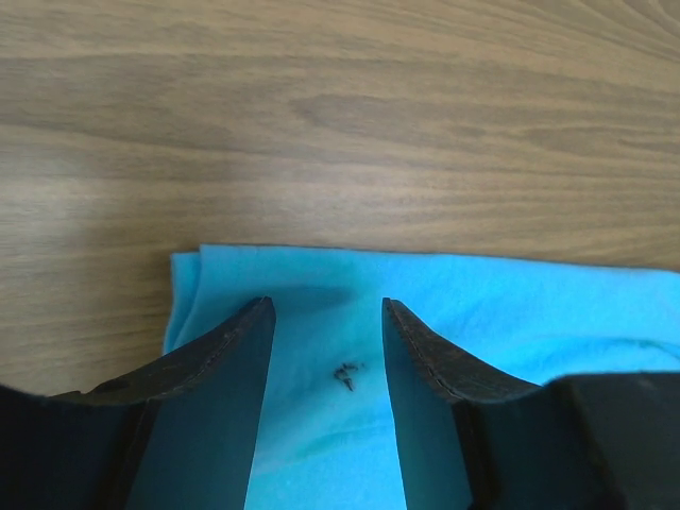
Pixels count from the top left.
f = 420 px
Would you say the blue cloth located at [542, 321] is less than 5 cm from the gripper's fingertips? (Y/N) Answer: N
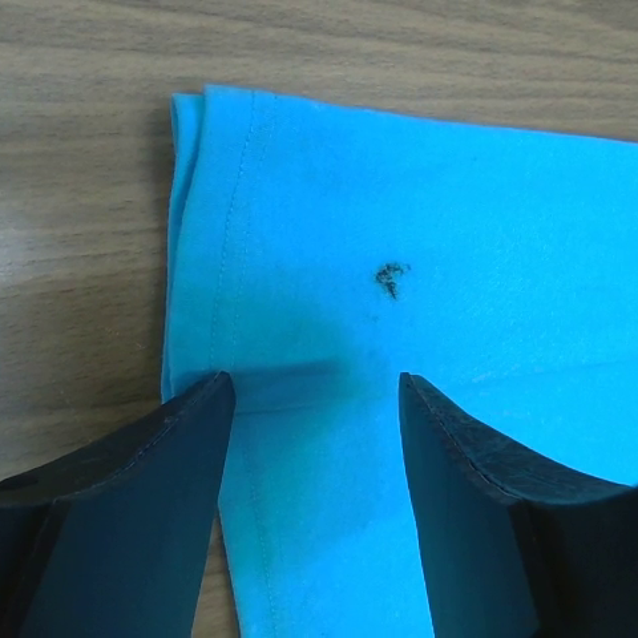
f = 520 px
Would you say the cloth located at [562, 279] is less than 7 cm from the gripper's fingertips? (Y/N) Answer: N
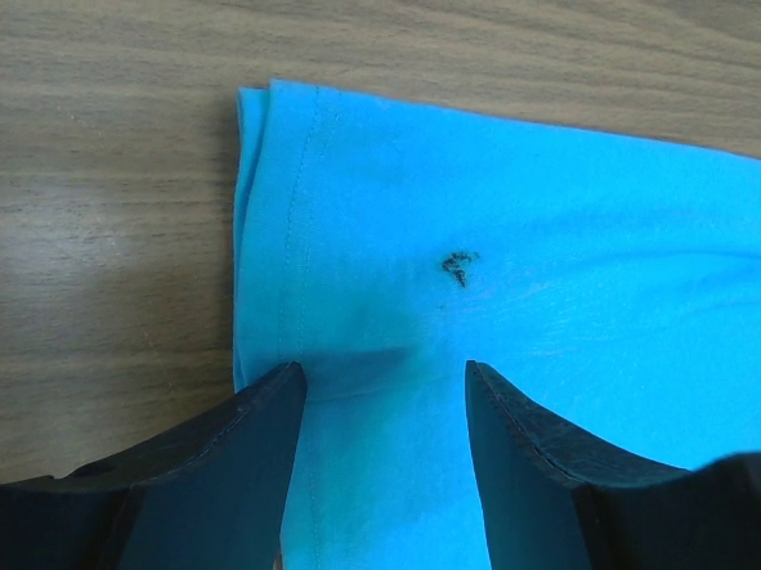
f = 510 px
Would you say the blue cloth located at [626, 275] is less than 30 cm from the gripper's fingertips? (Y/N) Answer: Y
